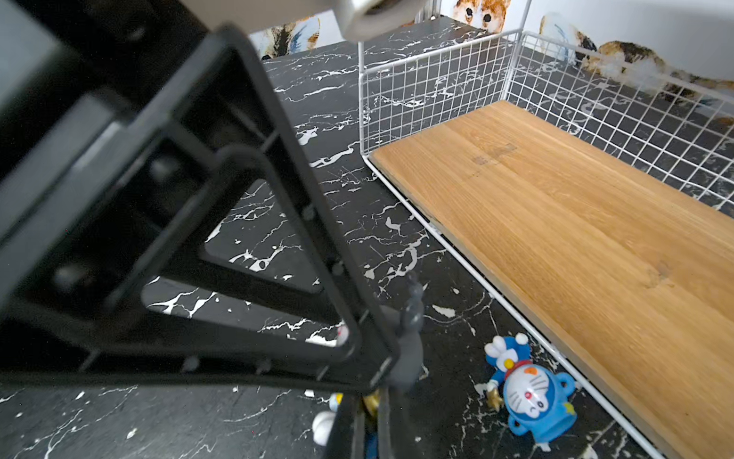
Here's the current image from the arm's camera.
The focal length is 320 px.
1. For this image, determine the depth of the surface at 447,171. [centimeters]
Around 28.7 centimeters
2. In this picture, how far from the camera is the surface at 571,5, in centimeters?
Around 45.9 centimeters
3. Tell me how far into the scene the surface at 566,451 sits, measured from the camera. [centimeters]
Around 16.0 centimeters
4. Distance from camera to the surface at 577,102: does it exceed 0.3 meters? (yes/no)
Yes
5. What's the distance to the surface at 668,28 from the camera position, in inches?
Around 15.0 inches
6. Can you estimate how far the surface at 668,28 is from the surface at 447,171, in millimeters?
Around 367 millimeters
